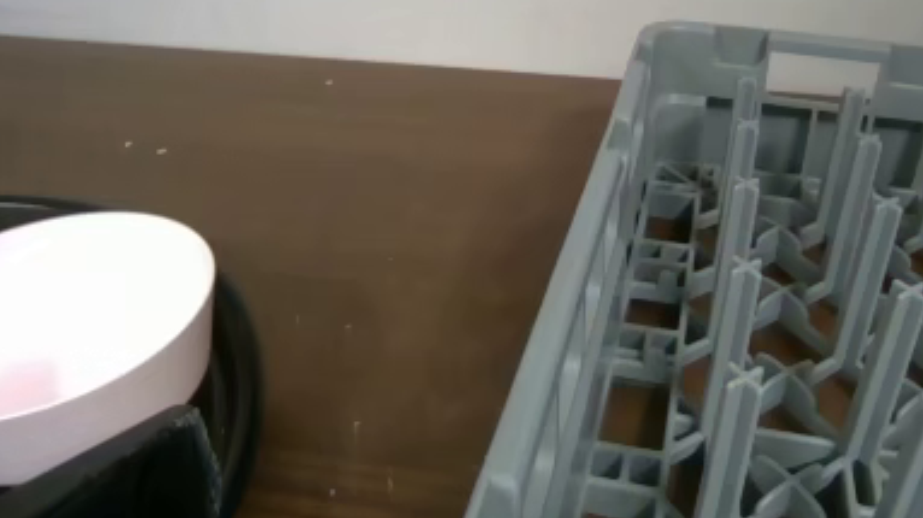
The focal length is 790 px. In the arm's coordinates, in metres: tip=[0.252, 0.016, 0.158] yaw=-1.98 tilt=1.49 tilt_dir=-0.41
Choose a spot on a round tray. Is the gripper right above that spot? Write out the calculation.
Round tray: at (242, 369)
Going straight down, the gripper lands: below the image
Gap right in the image ≈ -0.129 m
Gap up in the image ≈ 0.161 m
Image right, in the arm's axes = (cos(yaw), sin(yaw)) = (cos(-1.98), sin(-1.98)) = (-0.398, -0.917)
Image up, in the arm's axes = (-sin(yaw), cos(yaw)) = (0.917, -0.398)
Move = gap right × image right + gap up × image up = -0.129 × (-0.398, -0.917) + 0.161 × (0.917, -0.398) = (0.199, 0.054) m
Goal = tip + move = (0.252, 0.016) + (0.199, 0.054) = (0.451, 0.070) m
Length of the move = √(0.199² + 0.054²) = 0.206 m
Lined up (within 0.02 m)? 0.206 ≥ 0.02, so no
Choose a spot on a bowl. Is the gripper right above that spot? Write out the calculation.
Bowl: at (34, 338)
Going straight down, the gripper lands: below the image
Gap right in the image ≈ -0.230 m
Gap up in the image ≈ 0.187 m
Image right, in the arm's axes = (cos(yaw), sin(yaw)) = (cos(-1.98), sin(-1.98)) = (-0.398, -0.917)
Image up, in the arm's axes = (-sin(yaw), cos(yaw)) = (0.917, -0.398)
Move = gap right × image right + gap up × image up = -0.230 × (-0.398, -0.917) + 0.187 × (0.917, -0.398) = (0.263, 0.136) m
Goal = tip + move = (0.252, 0.016) + (0.263, 0.136) = (0.515, 0.152) m
Length of the move = √(0.263² + 0.136²) = 0.296 m
Lined up (within 0.02 m)? 0.296 ≥ 0.02, so no
